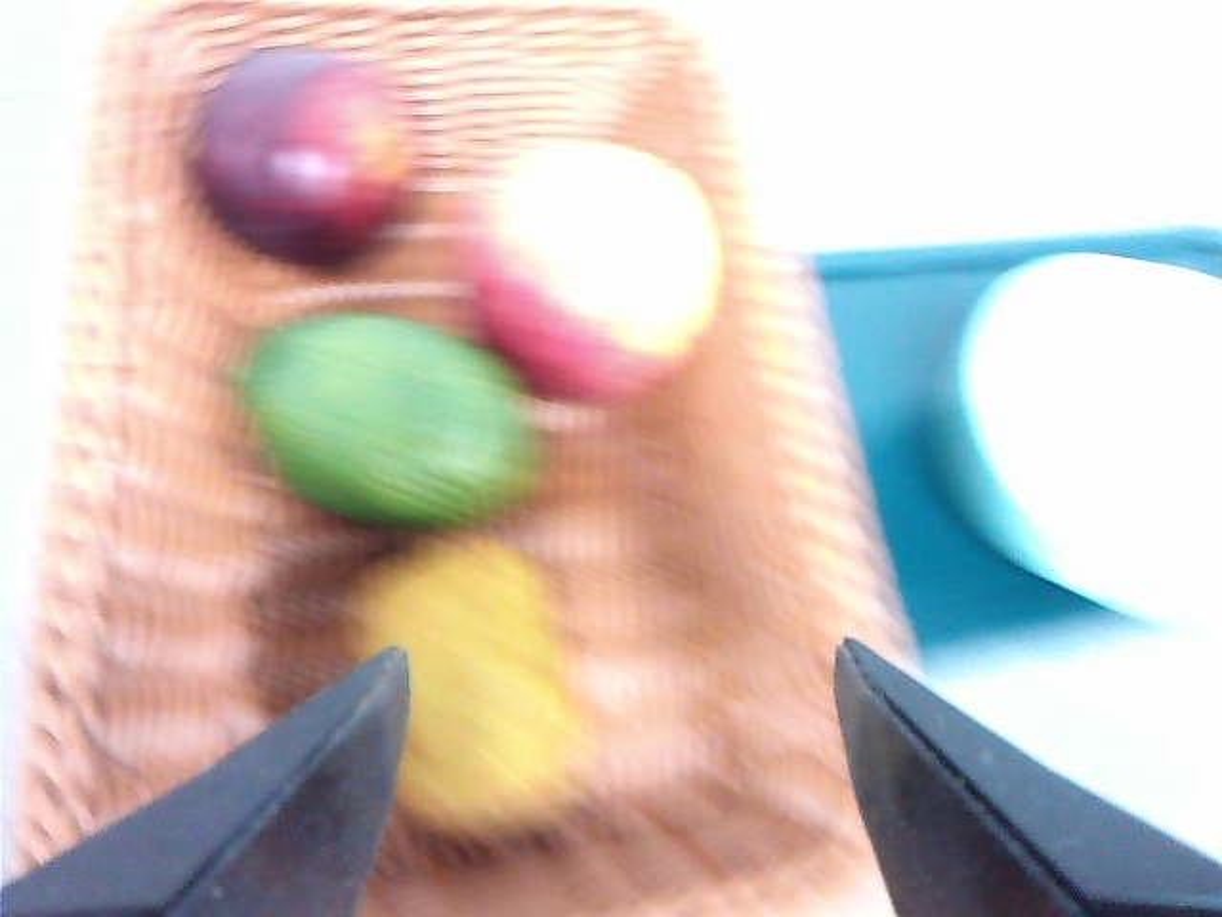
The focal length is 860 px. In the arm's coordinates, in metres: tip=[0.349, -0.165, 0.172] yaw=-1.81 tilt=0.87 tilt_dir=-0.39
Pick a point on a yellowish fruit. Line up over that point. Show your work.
Yellowish fruit: pixel (468, 696)
Where the gripper would land: (560, 777)
Gap right in the picture ≈ -0.024 m
Gap up in the picture ≈ 0.017 m
Picture right, in the arm's axes = (cos(yaw), sin(yaw)) = (cos(-1.81), sin(-1.81)) = (-0.237, -0.972)
Picture up, in the arm's axes = (-sin(yaw), cos(yaw)) = (0.972, -0.237)
Move = gap right · picture right + gap up · picture up = -0.024 · (-0.237, -0.972) + 0.017 · (0.972, -0.237) = (0.022, 0.019) m
Target = tip + move = (0.349, -0.165) + (0.022, 0.019) = (0.371, -0.146) m
Length of the move = √(0.022² + 0.019²) = 0.029 m
Lined up before moving (within 0.02 m)? 0.029 ≥ 0.02, so no
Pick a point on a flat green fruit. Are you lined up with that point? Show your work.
Flat green fruit: pixel (392, 419)
Where the gripper would land: (560, 777)
Gap right in the picture ≈ -0.048 m
Gap up in the picture ≈ 0.083 m
Picture right, in the arm's axes = (cos(yaw), sin(yaw)) = (cos(-1.81), sin(-1.81)) = (-0.237, -0.972)
Picture up, in the arm's axes = (-sin(yaw), cos(yaw)) = (0.972, -0.237)
Move = gap right · picture right + gap up · picture up = -0.048 · (-0.237, -0.972) + 0.083 · (0.972, -0.237) = (0.092, 0.027) m
Target = tip + move = (0.349, -0.165) + (0.092, 0.027) = (0.441, -0.138) m
Length of the move = √(0.092² + 0.027²) = 0.096 m
Lined up (within 0.02 m)? 0.096 ≥ 0.02, so no
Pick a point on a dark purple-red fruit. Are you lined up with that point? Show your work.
Dark purple-red fruit: pixel (296, 155)
Where the gripper would land: (560, 777)
Gap right in the picture ≈ -0.081 m
Gap up in the picture ≈ 0.156 m
Picture right, in the arm's axes = (cos(yaw), sin(yaw)) = (cos(-1.81), sin(-1.81)) = (-0.237, -0.972)
Picture up, in the arm's axes = (-sin(yaw), cos(yaw)) = (0.972, -0.237)
Move = gap right · picture right + gap up · picture up = -0.081 · (-0.237, -0.972) + 0.156 · (0.972, -0.237) = (0.171, 0.042) m
Target = tip + move = (0.349, -0.165) + (0.171, 0.042) = (0.520, -0.123) m
Length of the move = √(0.171² + 0.042²) = 0.176 m
Lined up (within 0.02 m)? 0.176 ≥ 0.02, so no
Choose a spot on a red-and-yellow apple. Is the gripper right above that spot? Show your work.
Red-and-yellow apple: pixel (602, 266)
Where the gripper would land: (560, 777)
Gap right in the picture ≈ 0.004 m
Gap up in the picture ≈ 0.124 m
Picture right, in the arm's axes = (cos(yaw), sin(yaw)) = (cos(-1.81), sin(-1.81)) = (-0.237, -0.972)
Picture up, in the arm's axes = (-sin(yaw), cos(yaw)) = (0.972, -0.237)
Move = gap right · picture right + gap up · picture up = 0.004 · (-0.237, -0.972) + 0.124 · (0.972, -0.237) = (0.120, -0.033) m
Target = tip + move = (0.349, -0.165) + (0.120, -0.033) = (0.469, -0.198) m
Length of the move = √(0.120² + (-0.033)²) = 0.124 m
Lined up (within 0.02 m)? 0.124 ≥ 0.02, so no
